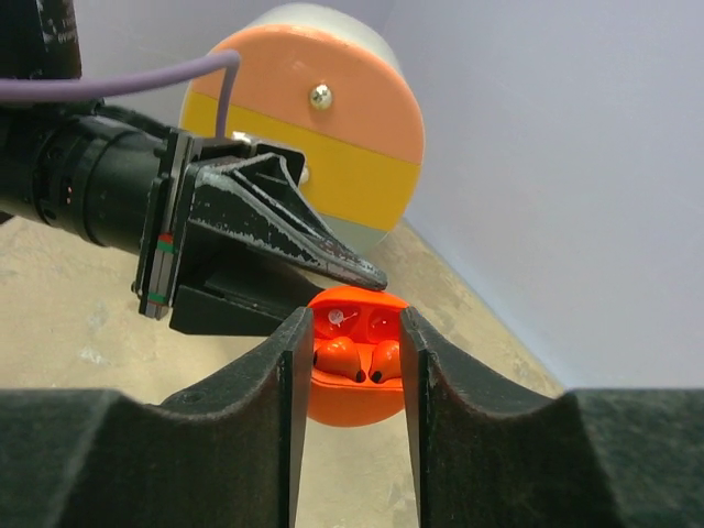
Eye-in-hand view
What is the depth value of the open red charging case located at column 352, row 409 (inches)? 6.2 inches
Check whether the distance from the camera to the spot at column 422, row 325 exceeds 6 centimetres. yes
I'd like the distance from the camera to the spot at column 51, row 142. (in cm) 18.1 centimetres
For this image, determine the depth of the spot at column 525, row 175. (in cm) 55.8 centimetres
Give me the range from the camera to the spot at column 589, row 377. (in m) 0.524 metres
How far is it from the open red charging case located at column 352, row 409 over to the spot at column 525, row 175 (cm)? 48.8 centimetres
